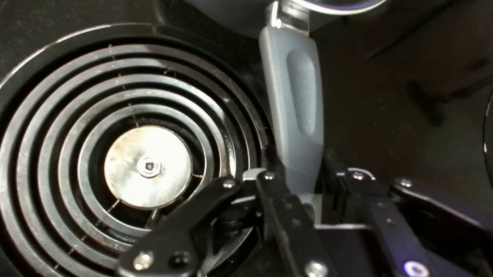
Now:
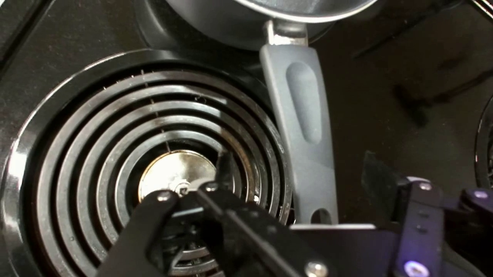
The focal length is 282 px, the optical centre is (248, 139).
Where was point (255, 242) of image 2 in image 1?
on the gripper
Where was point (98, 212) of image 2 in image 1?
[60, 185]
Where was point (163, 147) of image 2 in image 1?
[130, 121]
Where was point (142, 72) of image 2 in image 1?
[110, 46]
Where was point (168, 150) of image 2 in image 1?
[136, 124]
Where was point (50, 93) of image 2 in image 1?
[17, 67]
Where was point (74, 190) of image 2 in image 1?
[35, 161]
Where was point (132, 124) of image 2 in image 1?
[97, 97]
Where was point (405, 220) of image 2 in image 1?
on the gripper
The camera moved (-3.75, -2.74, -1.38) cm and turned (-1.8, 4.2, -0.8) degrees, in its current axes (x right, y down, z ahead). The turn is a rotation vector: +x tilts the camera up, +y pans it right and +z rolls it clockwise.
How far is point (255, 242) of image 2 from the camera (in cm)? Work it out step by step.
Match in image 1: it moves with the camera, so can't triangulate
Depth ≈ 8.2 cm
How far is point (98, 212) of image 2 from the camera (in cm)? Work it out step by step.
Match in image 1: (60, 185)
Lens distortion: small
Without the rotation = (60, 185) rotated by (1.8, -4.2, 0.8) degrees = (29, 175)
Disparity in x = 29 - 98 = -69 px
Pixels from centre = 29 - 248 = -219 px
Depth = (focal length × move right - pixels from centre × move ahead) / disparity = (282 × (-3.75) - (-219) × (-1.38)) / (-69) = (-1057.5 - 302.22) / (-69) = -1359.72 / (-69) = 19.7 cm
